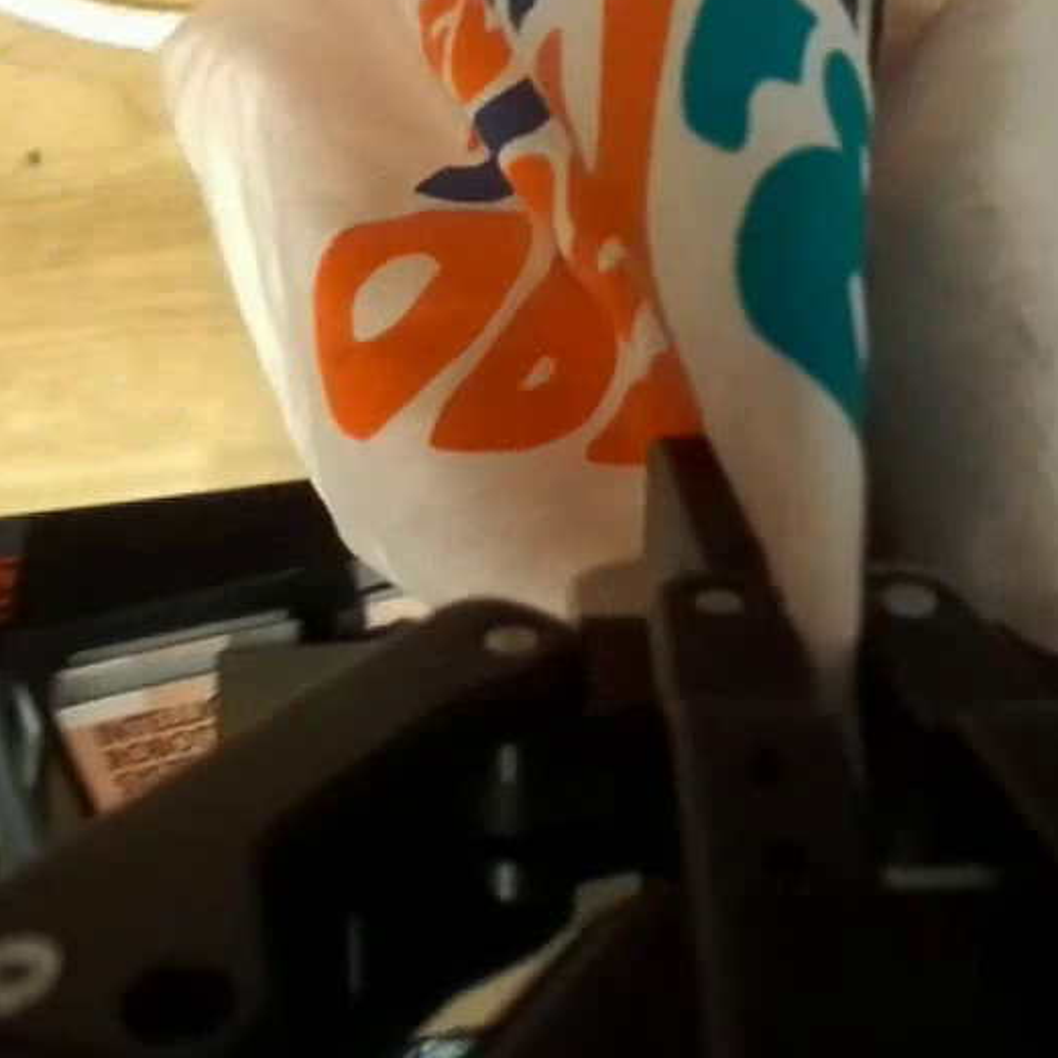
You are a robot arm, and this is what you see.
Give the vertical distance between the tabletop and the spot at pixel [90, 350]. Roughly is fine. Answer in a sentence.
Relative to the tabletop, the height of the spot at pixel [90, 350] is 0mm.
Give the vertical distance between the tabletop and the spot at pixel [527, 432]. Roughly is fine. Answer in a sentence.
Measured up from the tabletop, the spot at pixel [527, 432] is at 350mm.
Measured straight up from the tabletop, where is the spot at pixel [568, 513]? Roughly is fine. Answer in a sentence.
Relative to the tabletop, the height of the spot at pixel [568, 513] is 358mm.
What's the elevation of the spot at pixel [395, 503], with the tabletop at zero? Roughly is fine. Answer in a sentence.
Relative to the tabletop, the height of the spot at pixel [395, 503] is 350mm.
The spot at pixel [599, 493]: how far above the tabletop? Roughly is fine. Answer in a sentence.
The spot at pixel [599, 493] is 357mm above the tabletop.
